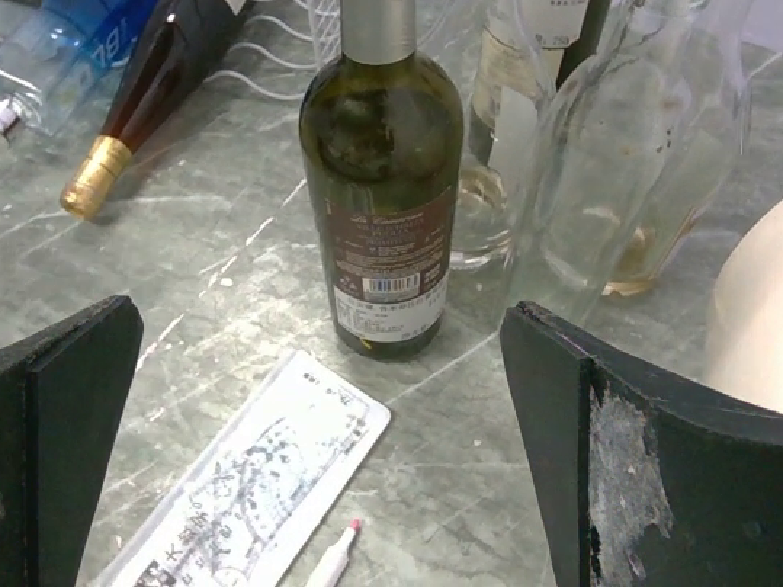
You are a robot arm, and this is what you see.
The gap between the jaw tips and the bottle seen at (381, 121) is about 4.9 in.
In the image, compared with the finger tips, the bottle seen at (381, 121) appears higher.
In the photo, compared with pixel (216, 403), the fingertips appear higher.
